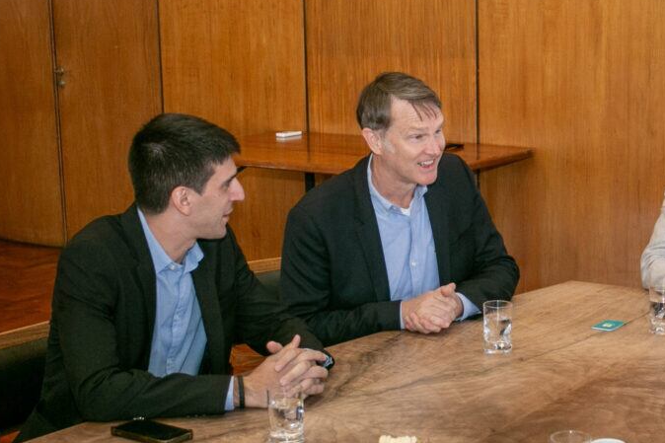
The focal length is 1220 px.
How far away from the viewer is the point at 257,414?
2.73 meters

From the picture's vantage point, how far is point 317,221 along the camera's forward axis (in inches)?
144

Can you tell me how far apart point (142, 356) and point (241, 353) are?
3.19m

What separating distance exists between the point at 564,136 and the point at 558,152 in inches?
3.6

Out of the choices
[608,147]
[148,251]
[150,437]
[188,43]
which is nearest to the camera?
[150,437]

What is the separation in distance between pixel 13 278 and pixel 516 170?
3.48 m

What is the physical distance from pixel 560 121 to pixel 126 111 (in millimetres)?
3230

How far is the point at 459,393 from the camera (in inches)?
111

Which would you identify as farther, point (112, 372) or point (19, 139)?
point (19, 139)

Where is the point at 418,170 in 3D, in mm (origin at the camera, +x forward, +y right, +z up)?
(3658, 261, 154)

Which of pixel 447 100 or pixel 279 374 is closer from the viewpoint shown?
pixel 279 374

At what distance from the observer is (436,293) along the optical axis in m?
3.39

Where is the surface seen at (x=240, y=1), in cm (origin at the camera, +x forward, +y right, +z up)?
(755, -56, 135)

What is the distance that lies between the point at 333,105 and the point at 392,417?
4697 millimetres

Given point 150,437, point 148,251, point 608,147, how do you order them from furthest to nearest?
1. point 608,147
2. point 148,251
3. point 150,437

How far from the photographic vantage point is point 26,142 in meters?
8.88

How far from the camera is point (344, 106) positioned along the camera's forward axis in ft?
23.5

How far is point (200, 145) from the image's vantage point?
309 centimetres

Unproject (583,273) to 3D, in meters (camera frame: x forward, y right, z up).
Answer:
(6.30, 1.32, -0.28)

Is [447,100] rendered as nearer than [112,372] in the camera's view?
No

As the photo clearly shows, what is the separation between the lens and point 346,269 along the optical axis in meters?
3.67

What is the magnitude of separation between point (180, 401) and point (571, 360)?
99 centimetres

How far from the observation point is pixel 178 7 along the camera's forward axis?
25.8 ft
